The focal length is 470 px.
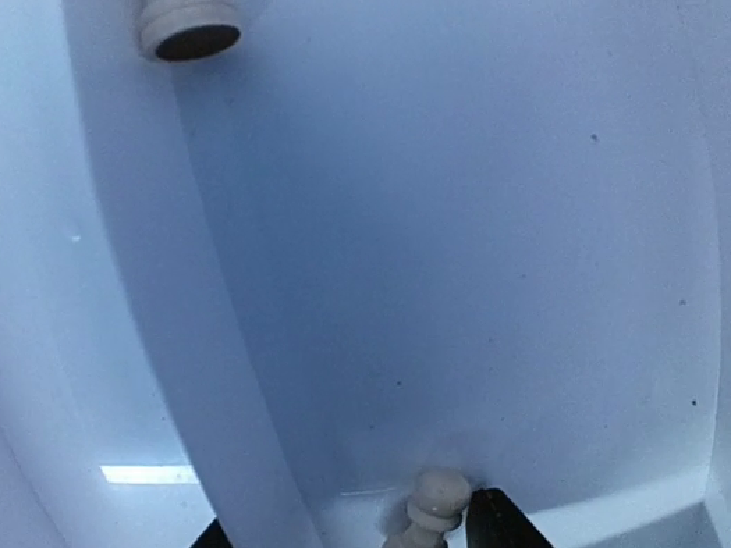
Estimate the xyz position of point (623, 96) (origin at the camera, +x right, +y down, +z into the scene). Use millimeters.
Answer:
(47, -32, 74)

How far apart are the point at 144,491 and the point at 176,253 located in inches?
2.65

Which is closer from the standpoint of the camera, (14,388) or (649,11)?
(649,11)

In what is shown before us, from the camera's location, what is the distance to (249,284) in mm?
83

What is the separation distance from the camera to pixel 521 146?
0.08 metres

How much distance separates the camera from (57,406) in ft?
0.30

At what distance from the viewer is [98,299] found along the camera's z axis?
0.09 metres

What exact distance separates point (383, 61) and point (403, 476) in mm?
80

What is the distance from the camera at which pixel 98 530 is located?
0.10m

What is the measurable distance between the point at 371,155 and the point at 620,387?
0.07 meters

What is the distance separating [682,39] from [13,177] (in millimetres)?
140

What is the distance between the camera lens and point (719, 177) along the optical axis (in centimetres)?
7.4

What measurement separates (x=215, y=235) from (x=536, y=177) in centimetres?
5.7

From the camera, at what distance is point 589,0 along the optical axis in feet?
0.23

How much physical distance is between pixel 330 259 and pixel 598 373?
0.06 meters

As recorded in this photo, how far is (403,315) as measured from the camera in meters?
0.08

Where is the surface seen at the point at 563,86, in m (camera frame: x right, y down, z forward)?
(0.035, -0.033, 0.074)

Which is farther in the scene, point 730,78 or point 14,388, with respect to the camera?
point 14,388

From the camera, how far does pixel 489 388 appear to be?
0.285 feet

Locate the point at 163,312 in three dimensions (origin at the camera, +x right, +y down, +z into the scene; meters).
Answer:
(-0.028, 0.005, 0.062)
